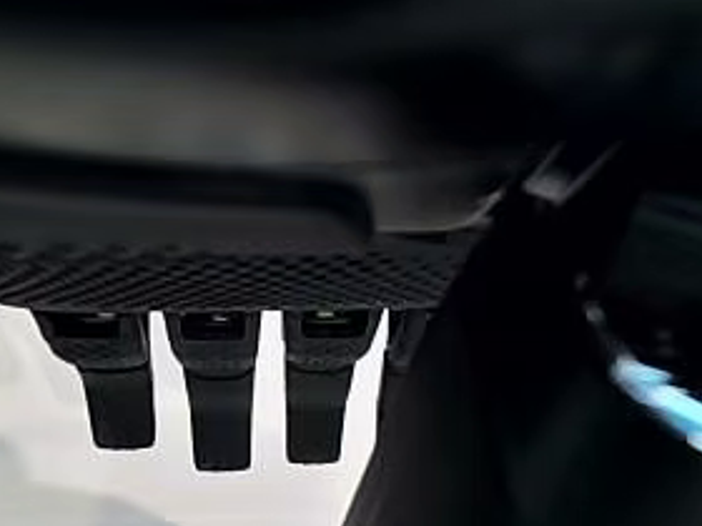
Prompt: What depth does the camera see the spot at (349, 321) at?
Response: about 11.7 cm

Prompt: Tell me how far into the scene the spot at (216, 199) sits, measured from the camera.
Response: about 6.4 cm

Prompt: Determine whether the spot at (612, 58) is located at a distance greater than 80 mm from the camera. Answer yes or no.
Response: no

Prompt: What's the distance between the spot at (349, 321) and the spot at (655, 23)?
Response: about 6.9 cm

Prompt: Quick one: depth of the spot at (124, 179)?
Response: about 6.0 cm

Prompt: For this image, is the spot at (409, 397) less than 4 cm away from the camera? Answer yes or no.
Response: no

